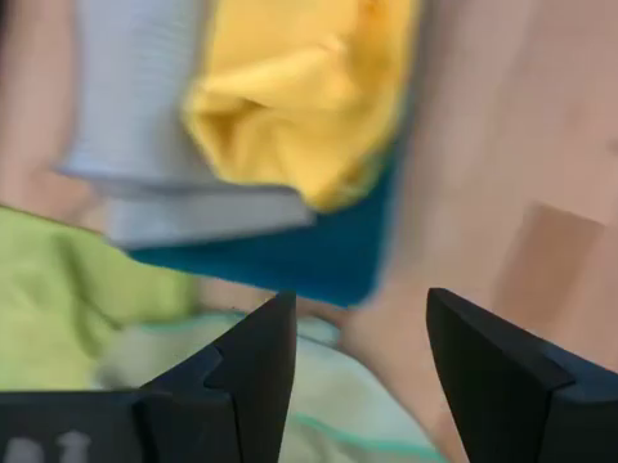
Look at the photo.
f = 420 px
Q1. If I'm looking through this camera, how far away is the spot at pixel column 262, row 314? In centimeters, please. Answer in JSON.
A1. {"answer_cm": 9.0}

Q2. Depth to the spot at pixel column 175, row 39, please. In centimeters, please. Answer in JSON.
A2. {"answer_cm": 28.0}

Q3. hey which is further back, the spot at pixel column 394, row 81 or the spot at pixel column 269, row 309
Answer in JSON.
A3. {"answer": "spot at pixel column 394, row 81"}

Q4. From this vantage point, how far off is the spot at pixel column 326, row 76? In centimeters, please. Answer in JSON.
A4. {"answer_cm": 24.4}

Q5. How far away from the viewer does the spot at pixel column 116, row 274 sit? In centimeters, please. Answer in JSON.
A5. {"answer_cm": 37.7}

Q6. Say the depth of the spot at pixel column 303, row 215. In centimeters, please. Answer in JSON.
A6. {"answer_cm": 31.9}

